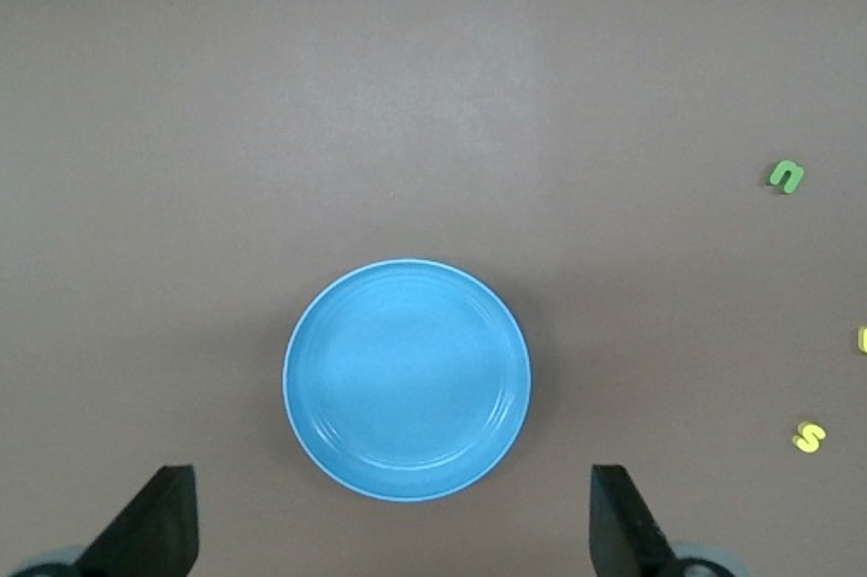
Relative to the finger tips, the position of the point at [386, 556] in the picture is lower.
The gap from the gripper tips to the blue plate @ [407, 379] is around 39 cm.
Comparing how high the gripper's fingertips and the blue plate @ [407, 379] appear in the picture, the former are lower.
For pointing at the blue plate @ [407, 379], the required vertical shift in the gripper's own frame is down.
